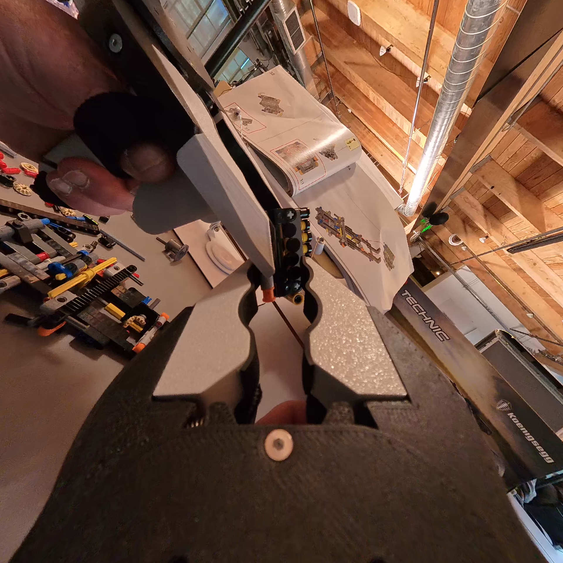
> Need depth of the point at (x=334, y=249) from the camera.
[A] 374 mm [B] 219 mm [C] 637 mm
A
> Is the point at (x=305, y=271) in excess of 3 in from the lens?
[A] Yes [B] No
A
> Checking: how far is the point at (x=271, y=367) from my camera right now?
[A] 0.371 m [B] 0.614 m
A
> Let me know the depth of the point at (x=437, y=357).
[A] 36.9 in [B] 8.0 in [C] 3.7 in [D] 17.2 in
D
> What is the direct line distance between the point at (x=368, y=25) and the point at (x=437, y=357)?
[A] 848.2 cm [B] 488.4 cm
B
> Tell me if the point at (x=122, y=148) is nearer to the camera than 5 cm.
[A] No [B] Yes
A
